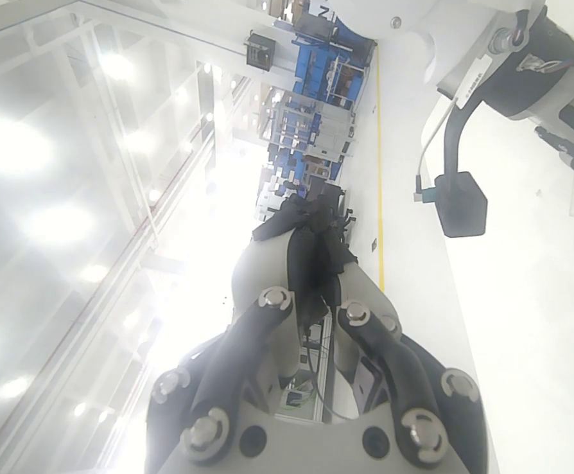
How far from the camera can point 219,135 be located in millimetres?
6693

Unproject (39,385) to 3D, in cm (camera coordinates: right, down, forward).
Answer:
(-348.7, 213.6, 453.0)

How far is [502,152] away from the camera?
1.389ft

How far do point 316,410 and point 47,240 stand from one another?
13.745 feet

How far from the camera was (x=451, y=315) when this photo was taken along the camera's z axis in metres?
1.43

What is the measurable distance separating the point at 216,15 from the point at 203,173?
3003mm

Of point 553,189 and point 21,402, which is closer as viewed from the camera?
point 553,189

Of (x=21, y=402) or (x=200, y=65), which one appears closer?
(x=21, y=402)

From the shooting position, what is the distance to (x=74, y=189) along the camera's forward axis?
4562mm

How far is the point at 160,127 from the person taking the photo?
5.89 m

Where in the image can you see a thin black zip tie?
[324,313]

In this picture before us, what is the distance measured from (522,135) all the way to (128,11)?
5970 mm

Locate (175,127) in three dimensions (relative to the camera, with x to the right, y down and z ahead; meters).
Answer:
(-2.250, -2.274, 6.287)

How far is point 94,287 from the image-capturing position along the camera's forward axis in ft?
17.25

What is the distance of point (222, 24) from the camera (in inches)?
202.72

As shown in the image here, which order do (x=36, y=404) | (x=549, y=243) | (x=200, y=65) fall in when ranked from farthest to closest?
1. (x=200, y=65)
2. (x=36, y=404)
3. (x=549, y=243)

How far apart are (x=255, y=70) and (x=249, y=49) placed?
334mm

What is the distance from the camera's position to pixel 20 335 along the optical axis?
4.24 metres
